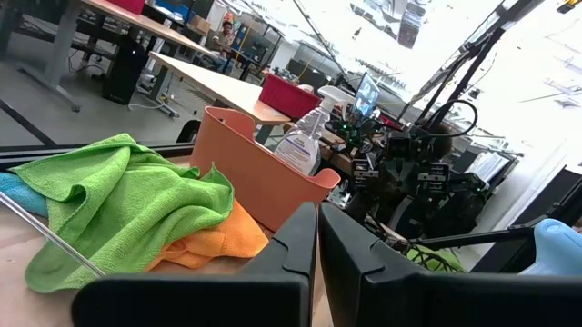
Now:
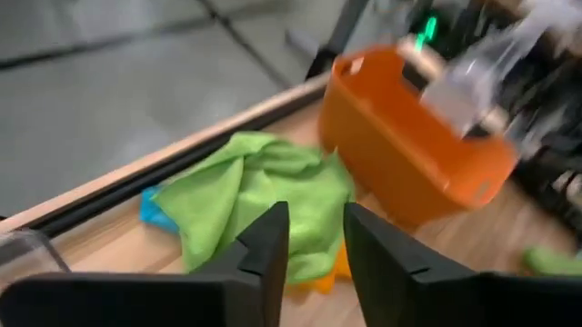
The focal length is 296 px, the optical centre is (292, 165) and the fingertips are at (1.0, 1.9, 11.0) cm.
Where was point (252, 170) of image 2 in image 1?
[135, 166]
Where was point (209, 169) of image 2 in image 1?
[91, 154]
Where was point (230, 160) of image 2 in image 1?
[116, 147]
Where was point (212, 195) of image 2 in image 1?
[93, 172]
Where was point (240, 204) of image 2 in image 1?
[128, 178]
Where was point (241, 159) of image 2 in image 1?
[128, 148]
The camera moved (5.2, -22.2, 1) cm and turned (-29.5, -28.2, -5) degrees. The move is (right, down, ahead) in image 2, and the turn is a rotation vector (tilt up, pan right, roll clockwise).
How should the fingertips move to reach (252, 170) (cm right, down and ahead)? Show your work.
Same point in image 1: (135, 166)
Lens distortion: small
Without the rotation = (135, 166) rotated by (29.5, 28.2, 5) degrees = (294, -2)
Parallax in y = -2 - 170 = -172 px
Pixels from centre = -2 - 165 = -167 px
Depth = (focal length × move down - pixels from centre × move ahead) / parallax = (296 × (-22.2) - (-167) × 1) / (-172) = (-6571.2 - (-167)) / (-172) = -6404.2 / (-172) = 37.2 cm
Right of the camera = (x - centre x) × depth / focal length = (252 - 292) × 37.2 / 296 = -5.0 cm
Down from the camera = (y - centre y) × depth / focal length = (170 - 165) × 37.2 / 296 = 0.6 cm
Offset = (right, down, depth) - fingertips = (-5.0, 0.6, 37.2) - (1.0, 1.9, 11.0) = (-6.0, -1.3, 26.2) cm
Between the fingers? no
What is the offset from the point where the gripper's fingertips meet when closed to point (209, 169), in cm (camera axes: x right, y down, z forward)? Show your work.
Same point in image 1: (91, 154)
Lens distortion: small
Without the rotation = (91, 154) rotated by (29.5, 28.2, 5) degrees = (256, -13)
Parallax in y = -13 - 169 = -182 px
Pixels from centre = -13 - 165 = -178 px
Depth = (focal length × move down - pixels from centre × move ahead) / parallax = (296 × (-22.2) - (-178) × 1) / (-182) = (-6571.2 - (-178)) / (-182) = -6393.2 / (-182) = 35.1 cm
Right of the camera = (x - centre x) × depth / focal length = (209 - 292) × 35.1 / 296 = -9.8 cm
Down from the camera = (y - centre y) × depth / focal length = (169 - 165) × 35.1 / 296 = 0.5 cm
Offset = (right, down, depth) - fingertips = (-9.8, 0.5, 35.1) - (1.0, 1.9, 11.0) = (-10.8, -1.4, 24.1) cm
Between the fingers? no
